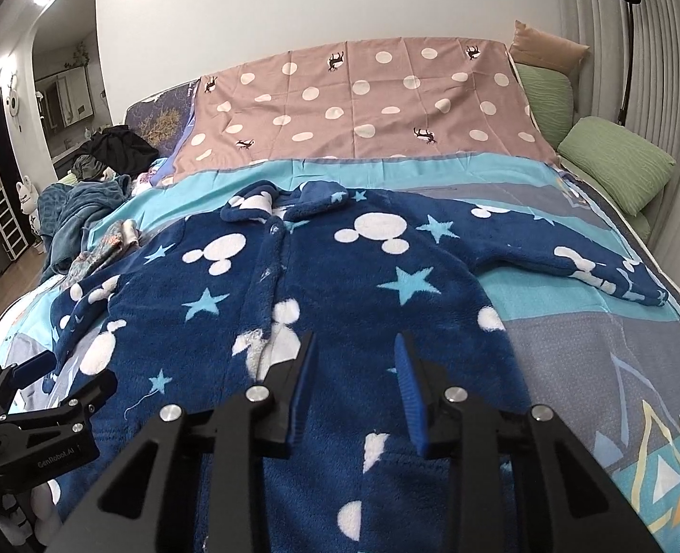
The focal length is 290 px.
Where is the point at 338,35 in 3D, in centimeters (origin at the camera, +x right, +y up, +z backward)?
(-2.4, 105.7, -96.8)

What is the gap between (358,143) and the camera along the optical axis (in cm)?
81.2

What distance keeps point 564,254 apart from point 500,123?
0.85m

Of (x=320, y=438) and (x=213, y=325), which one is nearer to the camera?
(x=320, y=438)

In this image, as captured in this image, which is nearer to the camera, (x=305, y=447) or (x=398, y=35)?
(x=305, y=447)

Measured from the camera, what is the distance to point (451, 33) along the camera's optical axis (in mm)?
893

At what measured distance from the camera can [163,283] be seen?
11.82 inches

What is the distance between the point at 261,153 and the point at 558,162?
37.96 inches

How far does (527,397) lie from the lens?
5.95 inches

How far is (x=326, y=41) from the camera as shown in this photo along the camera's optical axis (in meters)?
0.99

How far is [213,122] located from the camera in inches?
40.74

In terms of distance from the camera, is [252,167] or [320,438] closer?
[320,438]

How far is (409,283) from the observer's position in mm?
267

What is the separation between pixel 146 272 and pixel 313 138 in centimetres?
70.2

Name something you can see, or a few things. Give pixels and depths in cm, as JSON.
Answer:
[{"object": "bedspread", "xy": [592, 344], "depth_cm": 18.9}]

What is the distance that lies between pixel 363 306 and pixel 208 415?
192 mm

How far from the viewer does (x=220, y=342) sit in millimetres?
231

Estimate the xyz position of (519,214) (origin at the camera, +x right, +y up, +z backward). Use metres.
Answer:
(0.252, 0.086, -0.350)
